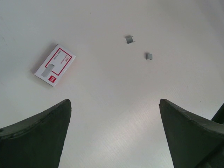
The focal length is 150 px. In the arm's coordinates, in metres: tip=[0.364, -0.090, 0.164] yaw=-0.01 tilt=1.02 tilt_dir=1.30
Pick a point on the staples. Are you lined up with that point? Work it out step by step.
Staples: pixel (128, 39)
Where the gripper would land, going straight down: (85, 101)
Gap right in the picture ≈ 0.095 m
Gap up in the picture ≈ 0.136 m
Picture right, in the arm's axes = (cos(yaw), sin(yaw)) = (cos(-0.01), sin(-0.01)) = (1.000, -0.010)
Picture up, in the arm's axes = (-sin(yaw), cos(yaw)) = (0.010, 1.000)
Move = gap right × picture right + gap up × picture up = 0.095 × (1.000, -0.010) + 0.136 × (0.010, 1.000) = (0.096, 0.135) m
Goal = tip + move = (0.364, -0.090) + (0.096, 0.135) = (0.460, 0.045) m
Distance to move = √(0.096² + 0.135²) = 0.166 m
Lined up (within 0.02 m)? 0.166 ≥ 0.02, so no
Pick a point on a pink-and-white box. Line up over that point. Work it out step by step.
Pink-and-white box: pixel (55, 64)
Where the gripper would land, going straight down: (85, 101)
Gap right in the picture ≈ -0.056 m
Gap up in the picture ≈ 0.063 m
Picture right, in the arm's axes = (cos(yaw), sin(yaw)) = (cos(-0.01), sin(-0.01)) = (1.000, -0.010)
Picture up, in the arm's axes = (-sin(yaw), cos(yaw)) = (0.010, 1.000)
Move = gap right × picture right + gap up × picture up = -0.056 × (1.000, -0.010) + 0.063 × (0.010, 1.000) = (-0.055, 0.064) m
Goal = tip + move = (0.364, -0.090) + (-0.055, 0.064) = (0.309, -0.026) m
Distance to move = √((-0.055)² + 0.064²) = 0.084 m
Lined up to begin with (within 0.02 m)? 0.084 ≥ 0.02, so no
